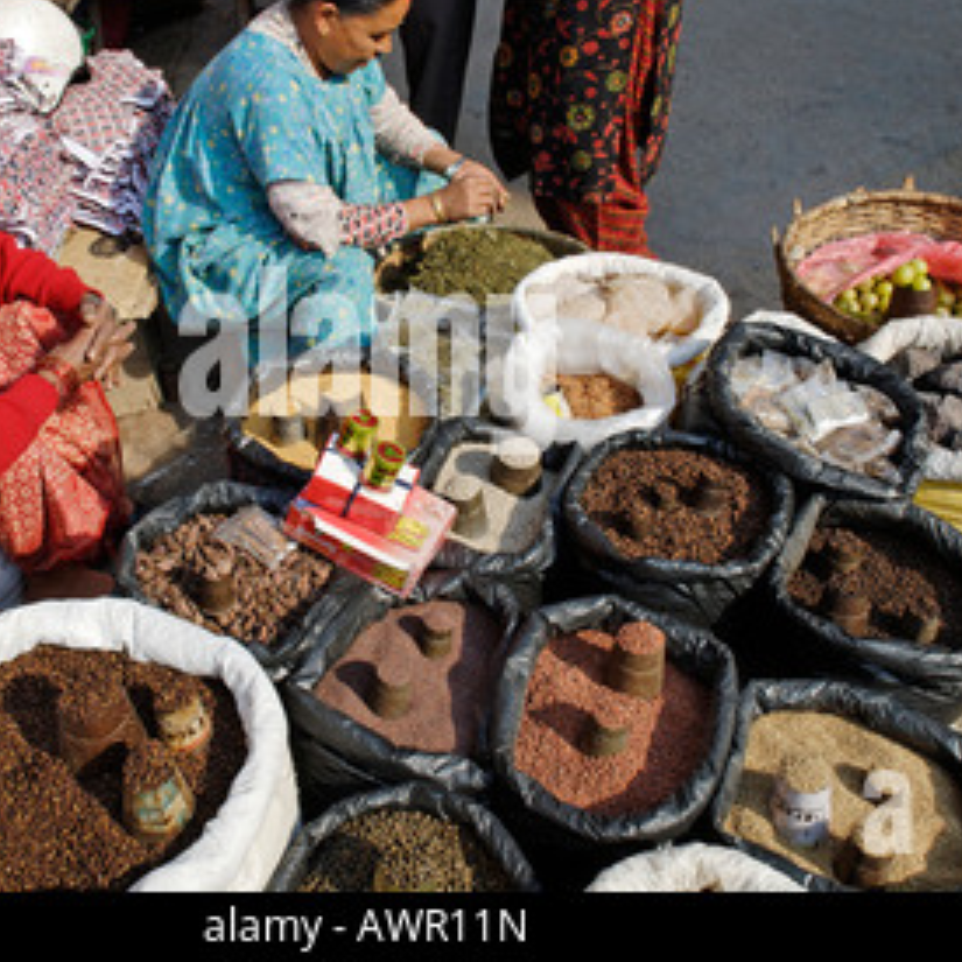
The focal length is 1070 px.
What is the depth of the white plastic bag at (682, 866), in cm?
168.5
